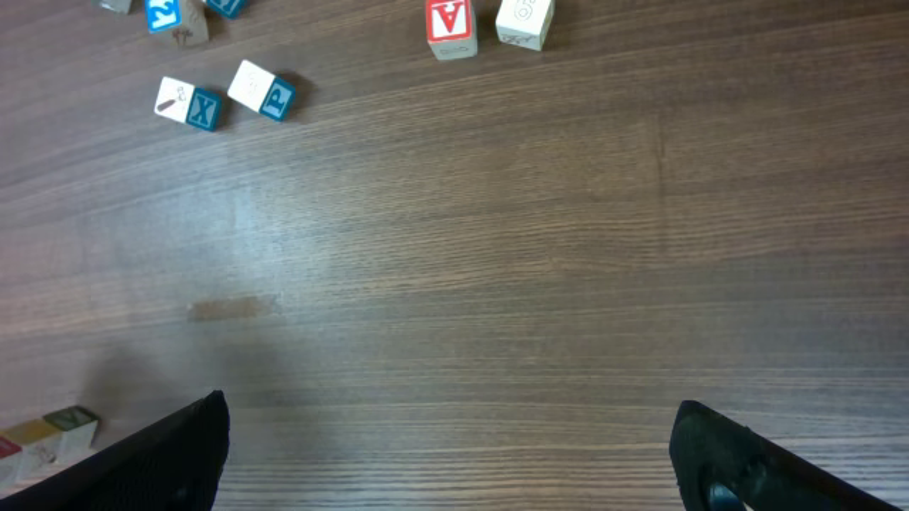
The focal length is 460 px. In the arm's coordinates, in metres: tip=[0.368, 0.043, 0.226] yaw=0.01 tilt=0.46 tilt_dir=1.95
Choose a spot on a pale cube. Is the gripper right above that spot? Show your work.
Pale cube: pixel (178, 26)
Spot straight below the gripper: (511, 303)
Error right in the image ≈ -0.255 m
Error up in the image ≈ 0.211 m
Image right, in the arm's axes = (cos(yaw), sin(yaw)) = (cos(0.01), sin(0.01)) = (1.000, 0.010)
Image up, in the arm's axes = (-sin(yaw), cos(yaw)) = (-0.010, 1.000)
Move = error right × image right + error up × image up = -0.255 × (1.000, 0.010) + 0.211 × (-0.010, 1.000) = (-0.257, 0.208) m
Target = tip + move = (0.368, 0.043) + (-0.257, 0.208) = (0.111, 0.251) m
Length of the move = √((-0.257)² + 0.208²) = 0.331 m
Lined up (within 0.02 m)? 0.331 ≥ 0.02, so no
